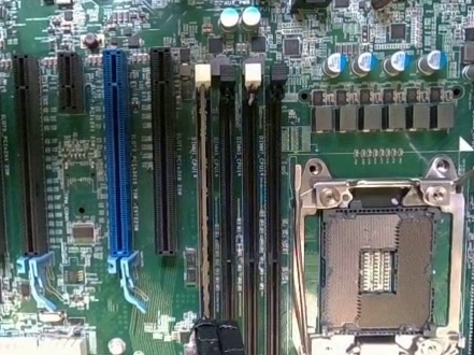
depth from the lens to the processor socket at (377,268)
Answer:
Roughly 19.1 centimetres.
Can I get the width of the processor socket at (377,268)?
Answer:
The processor socket at (377,268): about 4.7 centimetres.
